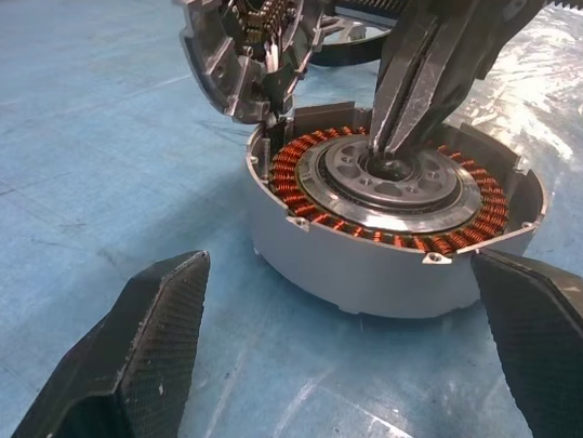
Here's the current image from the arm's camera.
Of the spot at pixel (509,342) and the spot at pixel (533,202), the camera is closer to the spot at pixel (509,342).
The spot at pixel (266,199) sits 4.8 in from the camera.
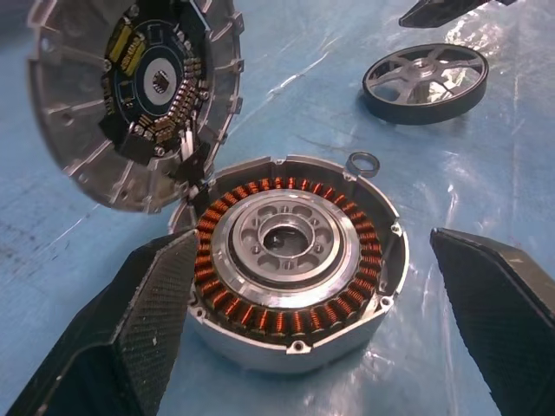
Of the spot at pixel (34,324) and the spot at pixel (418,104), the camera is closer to the spot at pixel (34,324).
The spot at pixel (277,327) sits 4.6 in from the camera.
